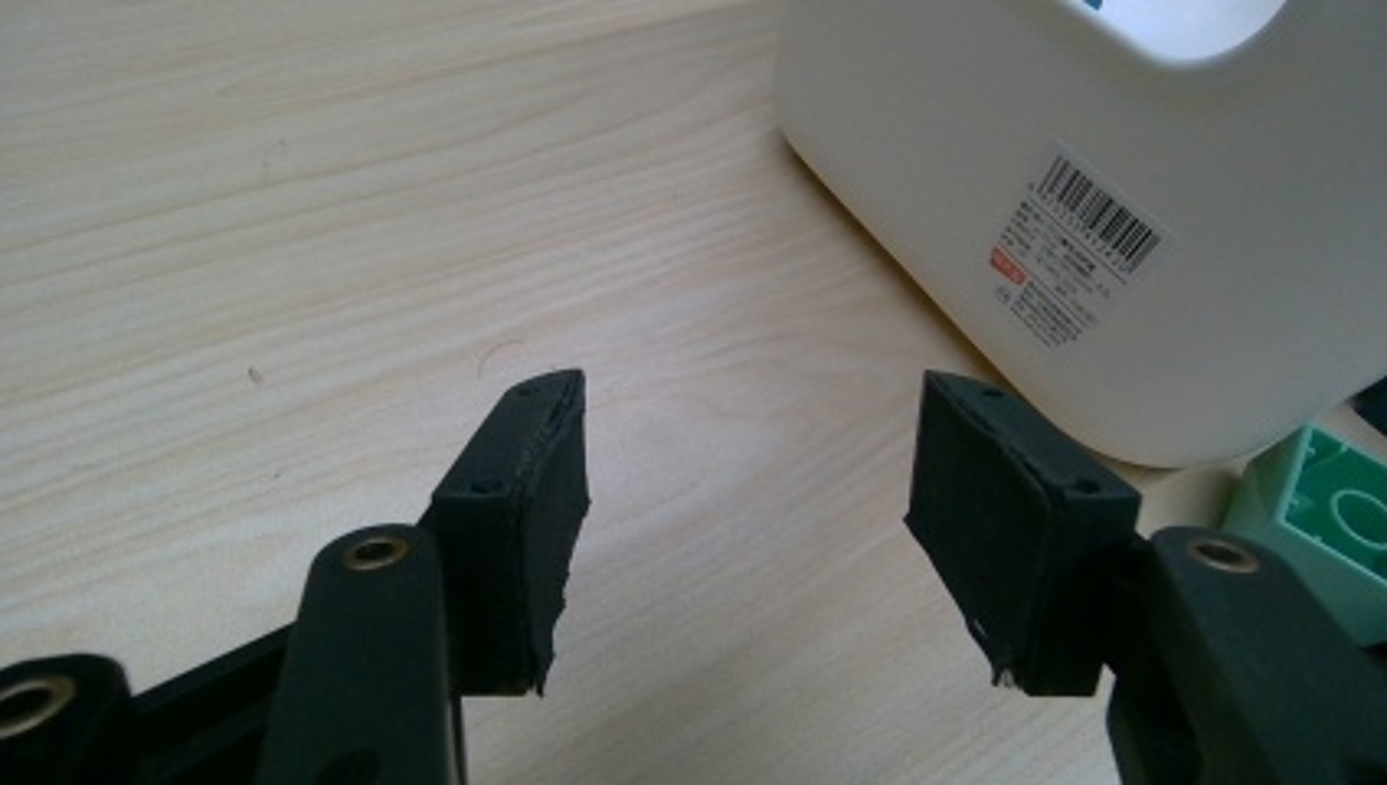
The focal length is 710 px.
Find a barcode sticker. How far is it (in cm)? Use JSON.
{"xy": [1081, 240], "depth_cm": 13.5}
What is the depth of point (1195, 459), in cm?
15.1
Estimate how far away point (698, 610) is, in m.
0.145
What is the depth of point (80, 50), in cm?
23.2
